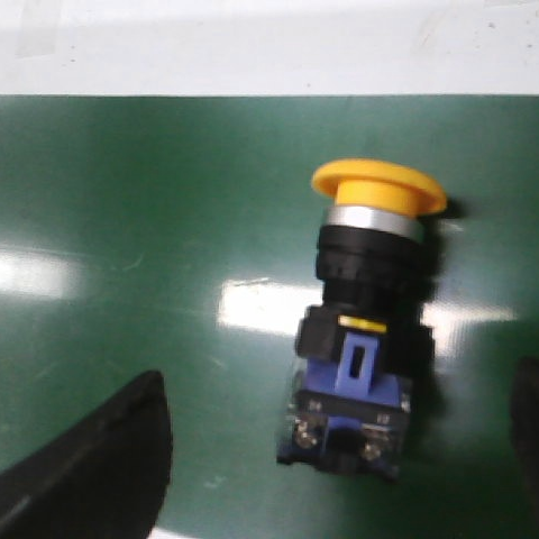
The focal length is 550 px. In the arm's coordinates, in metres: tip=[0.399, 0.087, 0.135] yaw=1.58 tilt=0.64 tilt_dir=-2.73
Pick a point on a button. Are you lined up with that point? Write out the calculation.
Button: at (366, 326)
Going straight down, the gripper lands at: (371, 403)
Offset right in the image ≈ -0.001 m
Offset up in the image ≈ 0.019 m
Image right, in the arm's axes = (cos(yaw), sin(yaw)) = (cos(1.58), sin(1.58)) = (-0.009, 1.000)
Image up, in the arm's axes = (-sin(yaw), cos(yaw)) = (-1.000, -0.009)
Move = offset right · image right + offset up · image up = -0.001 · (-0.009, 1.000) + 0.019 · (-1.000, -0.009) = (-0.019, -0.001) m
Goal = tip + move = (0.399, 0.087) + (-0.019, -0.001) = (0.380, 0.086) m
Distance to move = √((-0.019)² + (-0.001)²) = 0.019 m
Lined up (within 0.02 m)? 0.019 < 0.02, so yes
